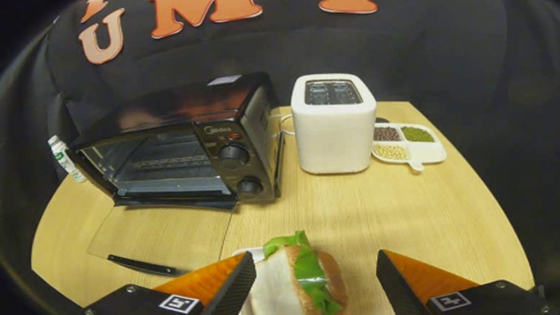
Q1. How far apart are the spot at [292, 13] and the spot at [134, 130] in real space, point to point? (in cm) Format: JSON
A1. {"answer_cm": 45.1}

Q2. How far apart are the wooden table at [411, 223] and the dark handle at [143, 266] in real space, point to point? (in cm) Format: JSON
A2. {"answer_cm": 41.9}

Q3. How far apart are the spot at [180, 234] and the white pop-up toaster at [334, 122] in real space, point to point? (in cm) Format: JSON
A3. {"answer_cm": 28.9}

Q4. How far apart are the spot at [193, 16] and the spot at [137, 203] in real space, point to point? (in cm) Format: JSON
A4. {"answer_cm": 50.1}

